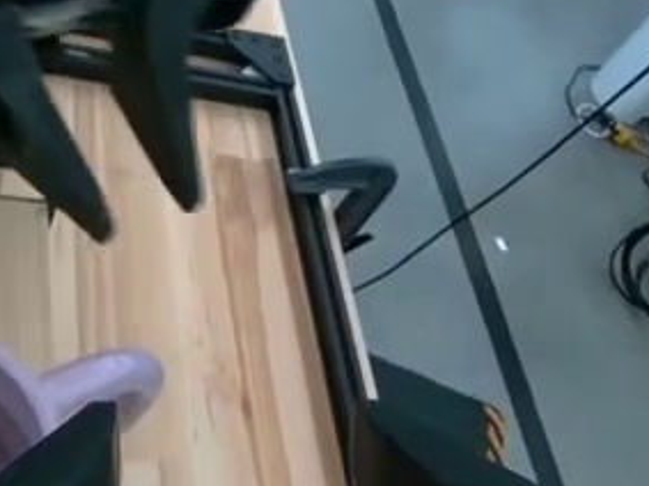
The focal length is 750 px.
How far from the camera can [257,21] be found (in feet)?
2.446

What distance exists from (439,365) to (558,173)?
942mm

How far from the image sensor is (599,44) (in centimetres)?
308.6

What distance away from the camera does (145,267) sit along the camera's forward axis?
0.528 meters

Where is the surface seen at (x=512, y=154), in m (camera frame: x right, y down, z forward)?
(0.544, -0.257, 2.425)

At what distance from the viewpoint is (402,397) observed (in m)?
1.661

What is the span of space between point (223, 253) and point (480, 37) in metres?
2.361

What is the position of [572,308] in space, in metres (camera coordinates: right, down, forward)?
(0.635, 0.179, 2.126)

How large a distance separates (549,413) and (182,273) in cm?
151.1

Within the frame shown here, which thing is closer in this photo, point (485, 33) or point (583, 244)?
point (583, 244)

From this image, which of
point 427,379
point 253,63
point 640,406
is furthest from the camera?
point 640,406

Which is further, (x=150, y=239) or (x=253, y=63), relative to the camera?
(x=253, y=63)

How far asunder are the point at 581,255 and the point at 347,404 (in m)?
1.878

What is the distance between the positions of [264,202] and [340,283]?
9.6 centimetres

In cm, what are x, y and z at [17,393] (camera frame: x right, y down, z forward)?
(-8.1, 3.9, 18.4)

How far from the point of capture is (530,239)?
221.1 cm

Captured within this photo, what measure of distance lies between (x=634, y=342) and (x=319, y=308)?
5.880 ft

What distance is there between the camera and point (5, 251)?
0.320 m

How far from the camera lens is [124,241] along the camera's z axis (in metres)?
0.531

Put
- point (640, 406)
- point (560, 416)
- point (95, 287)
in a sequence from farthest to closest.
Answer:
point (640, 406) > point (560, 416) > point (95, 287)

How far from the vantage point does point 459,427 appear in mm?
1686

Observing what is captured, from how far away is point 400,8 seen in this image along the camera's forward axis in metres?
2.641

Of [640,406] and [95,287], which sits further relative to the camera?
[640,406]
